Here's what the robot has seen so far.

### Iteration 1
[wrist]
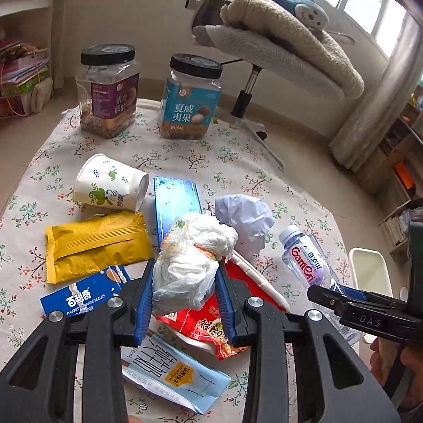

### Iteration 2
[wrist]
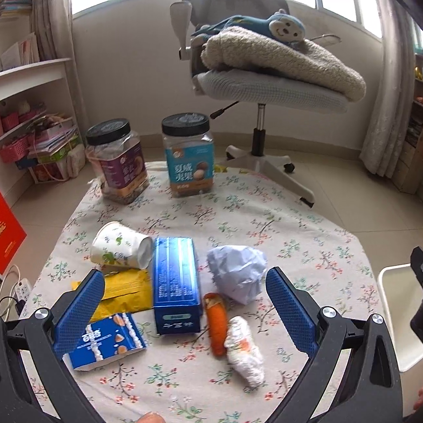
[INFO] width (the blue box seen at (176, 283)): 5.9 centimeters
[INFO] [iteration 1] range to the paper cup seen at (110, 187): 22.4 centimeters
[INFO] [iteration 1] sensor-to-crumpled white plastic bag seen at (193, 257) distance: 10.7 centimeters
